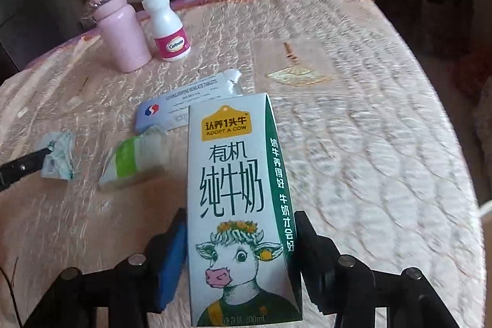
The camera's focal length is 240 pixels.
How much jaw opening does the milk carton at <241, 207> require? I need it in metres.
The milk carton at <241, 207> is approximately 0.047 metres in width.
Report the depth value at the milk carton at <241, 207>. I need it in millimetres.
The milk carton at <241, 207> has a depth from the camera of 101 millimetres.
